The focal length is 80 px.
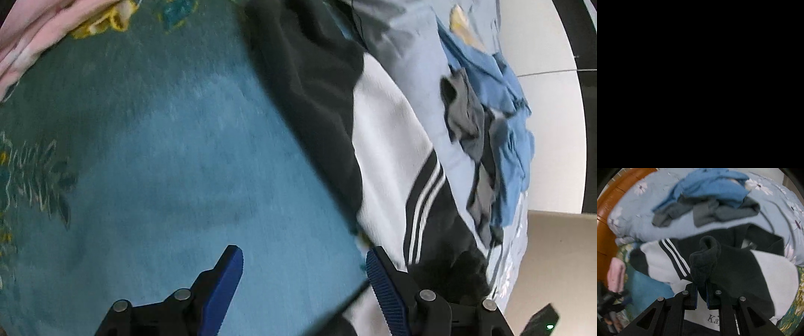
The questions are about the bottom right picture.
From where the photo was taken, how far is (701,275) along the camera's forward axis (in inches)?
3.60

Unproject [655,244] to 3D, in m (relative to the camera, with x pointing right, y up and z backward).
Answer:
(-0.136, 0.040, -0.219)

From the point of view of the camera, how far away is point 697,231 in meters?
0.206

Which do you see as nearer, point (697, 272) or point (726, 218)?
point (697, 272)

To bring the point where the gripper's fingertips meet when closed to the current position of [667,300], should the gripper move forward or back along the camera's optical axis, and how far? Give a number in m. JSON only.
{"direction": "back", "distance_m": 0.063}

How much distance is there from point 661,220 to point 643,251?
0.128 metres

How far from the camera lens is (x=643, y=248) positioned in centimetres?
23.5

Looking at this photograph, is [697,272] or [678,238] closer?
[697,272]

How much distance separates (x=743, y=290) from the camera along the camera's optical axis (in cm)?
13.8

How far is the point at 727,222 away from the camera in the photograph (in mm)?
181

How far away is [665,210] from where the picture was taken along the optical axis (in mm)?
232

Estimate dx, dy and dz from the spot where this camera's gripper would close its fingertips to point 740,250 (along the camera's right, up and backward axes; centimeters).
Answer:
(8.9, 5.1, -3.3)

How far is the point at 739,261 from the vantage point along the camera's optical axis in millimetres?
159

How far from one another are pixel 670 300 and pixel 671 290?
17.9cm

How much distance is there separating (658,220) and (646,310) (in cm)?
28.1

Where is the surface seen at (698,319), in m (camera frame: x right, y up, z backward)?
(-0.004, -0.165, -0.162)

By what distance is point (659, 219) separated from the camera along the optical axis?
0.237 metres

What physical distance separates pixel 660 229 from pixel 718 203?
210 mm

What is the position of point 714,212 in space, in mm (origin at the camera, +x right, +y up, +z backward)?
(38, 117, -182)

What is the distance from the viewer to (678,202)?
23.3 cm

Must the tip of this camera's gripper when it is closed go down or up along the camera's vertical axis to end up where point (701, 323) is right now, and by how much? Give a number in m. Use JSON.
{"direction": "down", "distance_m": 0.140}

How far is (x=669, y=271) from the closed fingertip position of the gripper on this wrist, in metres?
0.101

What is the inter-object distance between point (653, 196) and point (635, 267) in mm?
486

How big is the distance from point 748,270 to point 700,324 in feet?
0.599
